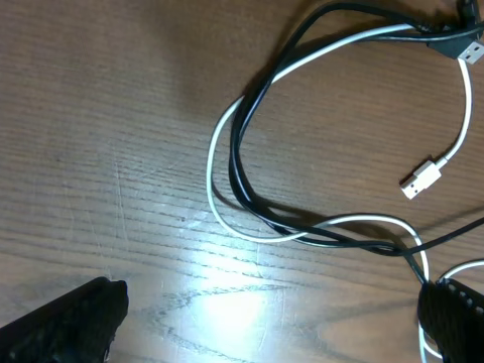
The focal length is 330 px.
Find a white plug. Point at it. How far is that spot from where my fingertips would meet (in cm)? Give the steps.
Where the fingertips would meet: pixel (272, 298), depth ~ 9.5 cm
White plug: pixel (427, 174), depth ~ 21.6 cm
Ahead = object depth - fingertip depth = 21.6 - 9.5 = 12.1 cm
Right of the fingertips ~ 10.1 cm
Down from the fingertips ~ -3.8 cm
Straight-line distance = sqrt(ahead**2 + right**2 + down**2) = sqrt(12.1**2 + 10.1**2 + (-3.8)**2) = 16.2 cm
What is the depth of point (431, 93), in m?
0.201
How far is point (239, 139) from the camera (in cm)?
19.1
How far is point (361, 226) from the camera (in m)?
0.224
